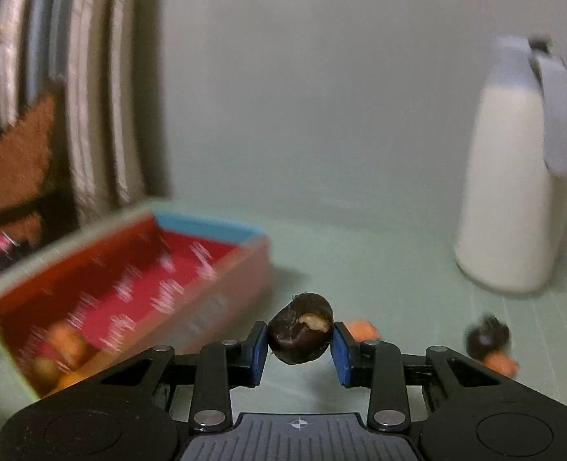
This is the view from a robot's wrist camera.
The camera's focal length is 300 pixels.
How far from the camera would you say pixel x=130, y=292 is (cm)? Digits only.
29.1

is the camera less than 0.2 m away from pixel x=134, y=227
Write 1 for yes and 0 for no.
0

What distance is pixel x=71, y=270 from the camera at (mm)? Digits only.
255

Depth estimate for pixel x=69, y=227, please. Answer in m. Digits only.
0.683

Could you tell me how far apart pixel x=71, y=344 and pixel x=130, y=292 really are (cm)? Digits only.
11.6

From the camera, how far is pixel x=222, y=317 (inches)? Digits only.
9.1

